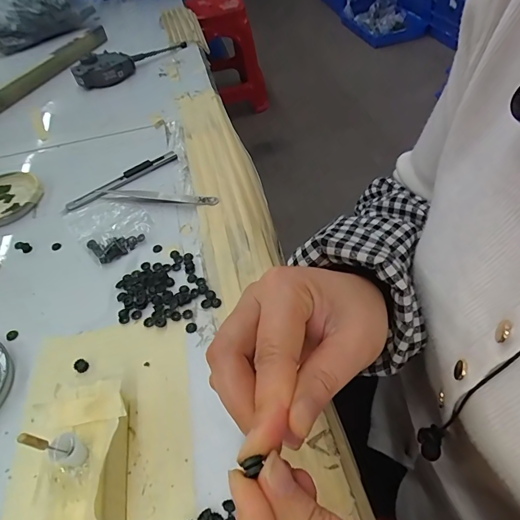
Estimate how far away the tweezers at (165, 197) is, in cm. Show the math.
Edges: (97, 192), (218, 202)
Real size across the line of sight: about 12.0 cm
Apparent size = sqrt((218 - 97)^2 + (202 - 192)^2) = 121 px
Focal length: about 380 px
Distance from the camera = focal length * real size / apparent size = 380 * 12.0 / 121 = 37.7 cm
